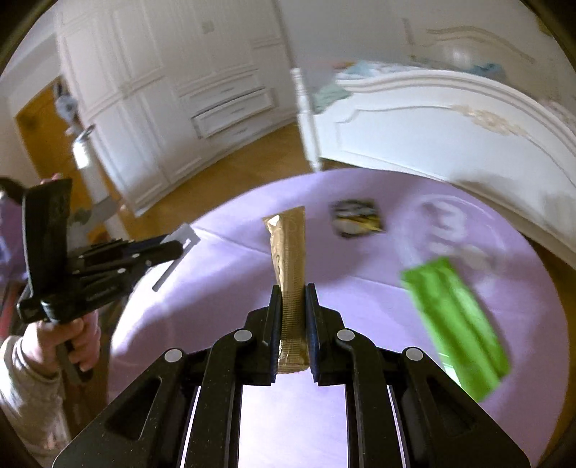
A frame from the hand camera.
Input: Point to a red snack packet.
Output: Red snack packet not visible.
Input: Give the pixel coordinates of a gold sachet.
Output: [288, 252]
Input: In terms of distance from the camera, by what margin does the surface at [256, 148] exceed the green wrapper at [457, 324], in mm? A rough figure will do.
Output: 1855
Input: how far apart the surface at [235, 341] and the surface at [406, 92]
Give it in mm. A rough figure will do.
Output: 973
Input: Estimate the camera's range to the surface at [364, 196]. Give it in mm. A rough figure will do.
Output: 295
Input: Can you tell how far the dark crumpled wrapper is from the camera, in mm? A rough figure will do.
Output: 272
